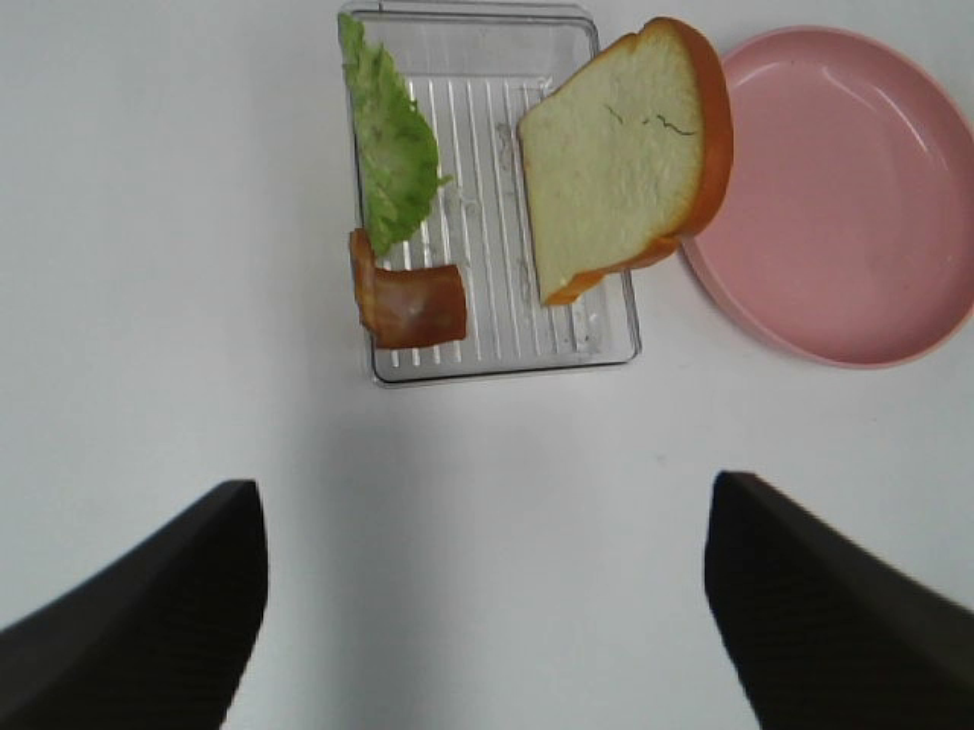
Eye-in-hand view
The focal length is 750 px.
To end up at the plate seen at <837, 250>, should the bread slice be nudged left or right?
right
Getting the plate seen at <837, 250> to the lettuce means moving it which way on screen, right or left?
left
